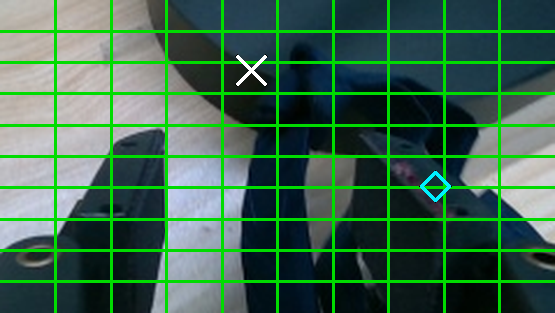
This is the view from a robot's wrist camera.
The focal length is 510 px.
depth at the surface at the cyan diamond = 8.3 cm
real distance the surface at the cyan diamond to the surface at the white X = 7.0 cm
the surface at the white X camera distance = 13.9 cm
